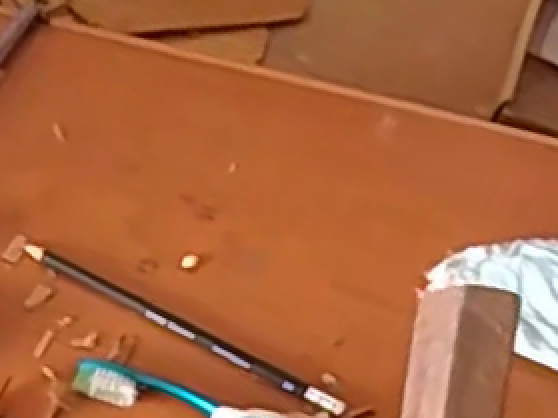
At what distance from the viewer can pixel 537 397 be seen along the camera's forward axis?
0.543 metres

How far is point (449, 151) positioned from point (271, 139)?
9.5 centimetres

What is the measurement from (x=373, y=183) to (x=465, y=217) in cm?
5.0

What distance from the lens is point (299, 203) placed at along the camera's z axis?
0.600m

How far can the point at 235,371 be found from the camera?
0.535m

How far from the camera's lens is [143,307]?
0.550 metres

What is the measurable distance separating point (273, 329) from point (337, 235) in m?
0.067

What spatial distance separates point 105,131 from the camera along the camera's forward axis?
0.620m

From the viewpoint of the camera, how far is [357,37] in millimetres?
887

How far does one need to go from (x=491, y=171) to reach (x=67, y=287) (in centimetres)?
23.5

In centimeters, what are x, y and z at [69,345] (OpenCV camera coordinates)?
(-10.0, 6.5, 53.2)

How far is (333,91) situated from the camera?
65.1 cm

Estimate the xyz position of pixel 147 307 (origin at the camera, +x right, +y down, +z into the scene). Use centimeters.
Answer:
(-6.4, 4.8, 55.0)

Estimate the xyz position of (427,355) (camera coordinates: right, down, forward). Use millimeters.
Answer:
(48, 48, 382)

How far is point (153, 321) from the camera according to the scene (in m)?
0.545

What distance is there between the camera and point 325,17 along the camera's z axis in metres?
0.888
